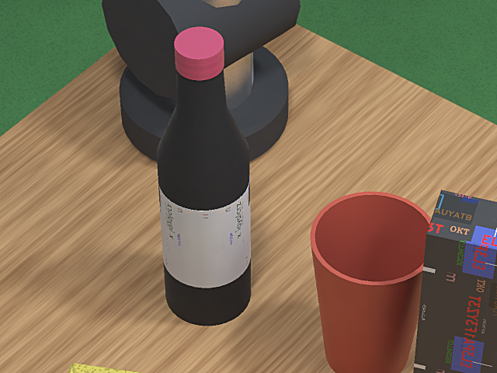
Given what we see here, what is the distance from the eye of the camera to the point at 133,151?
4.375ft

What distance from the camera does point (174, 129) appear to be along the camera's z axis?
3.633ft

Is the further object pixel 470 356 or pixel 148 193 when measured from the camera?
pixel 148 193

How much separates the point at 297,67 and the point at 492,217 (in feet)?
1.323

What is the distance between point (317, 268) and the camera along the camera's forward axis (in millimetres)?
1113

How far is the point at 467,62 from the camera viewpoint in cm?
280.5

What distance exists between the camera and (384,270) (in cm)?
117.8

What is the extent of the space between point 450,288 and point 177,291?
22.9 cm

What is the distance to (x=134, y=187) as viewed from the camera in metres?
1.306

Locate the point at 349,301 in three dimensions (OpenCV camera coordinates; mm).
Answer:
(64, 72, 1105)

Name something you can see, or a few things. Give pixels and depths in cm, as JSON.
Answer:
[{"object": "cup", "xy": [369, 252], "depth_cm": 117.1}]

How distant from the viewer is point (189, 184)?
3.657 feet

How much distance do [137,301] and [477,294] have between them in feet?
0.936

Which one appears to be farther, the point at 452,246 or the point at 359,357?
the point at 359,357

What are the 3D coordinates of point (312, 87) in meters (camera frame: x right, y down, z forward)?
(0.050, -0.078, 1.382)

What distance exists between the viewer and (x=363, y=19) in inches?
113.46

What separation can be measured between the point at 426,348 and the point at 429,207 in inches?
8.69

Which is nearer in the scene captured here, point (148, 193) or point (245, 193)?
point (245, 193)
